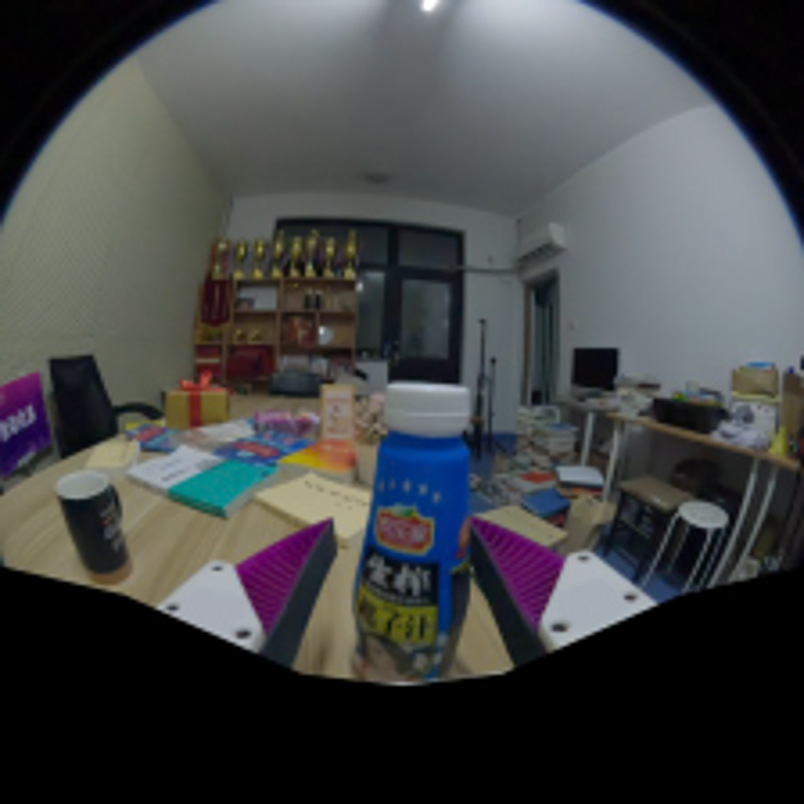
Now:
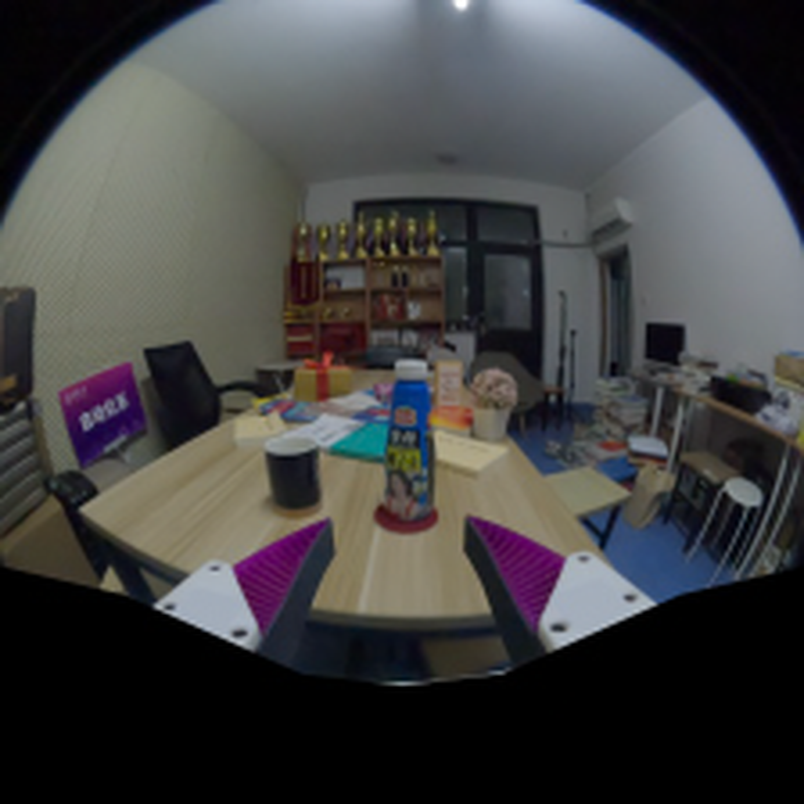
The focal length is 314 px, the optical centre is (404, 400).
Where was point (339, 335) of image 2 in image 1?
[246, 358]
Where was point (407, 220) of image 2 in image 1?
[326, 241]
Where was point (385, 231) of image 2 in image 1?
[303, 251]
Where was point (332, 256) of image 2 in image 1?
[246, 275]
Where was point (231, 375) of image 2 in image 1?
[131, 395]
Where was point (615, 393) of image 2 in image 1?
[540, 421]
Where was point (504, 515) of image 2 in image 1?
hidden
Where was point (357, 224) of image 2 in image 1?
[275, 242]
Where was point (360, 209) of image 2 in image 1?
[281, 227]
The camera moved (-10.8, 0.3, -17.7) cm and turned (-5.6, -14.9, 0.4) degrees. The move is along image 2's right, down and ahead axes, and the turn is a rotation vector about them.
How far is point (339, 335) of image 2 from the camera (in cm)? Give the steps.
Match in image 1: (246, 358)
Lens distortion: too large to triangulate
Depth by eye ≈ 341.0 cm
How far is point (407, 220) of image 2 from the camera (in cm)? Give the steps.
Match in image 1: (326, 241)
Lens distortion: too large to triangulate
Depth by eye ≈ 316.6 cm
